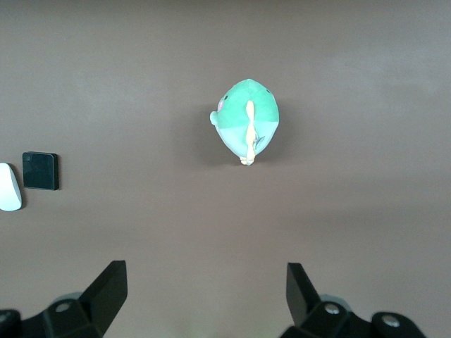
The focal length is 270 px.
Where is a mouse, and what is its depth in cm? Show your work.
Position in the image: (10, 193)
Edges: (10, 167), (10, 210)
Apparent span = 210 − 167 = 43 px
Physical span ≈ 10.3 cm
Depth = focal length × physical span ÷ apparent span = 270 × 10.3 ÷ 43 = 64.7 cm
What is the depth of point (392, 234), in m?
0.635
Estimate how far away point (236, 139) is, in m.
0.439
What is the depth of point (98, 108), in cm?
60.6
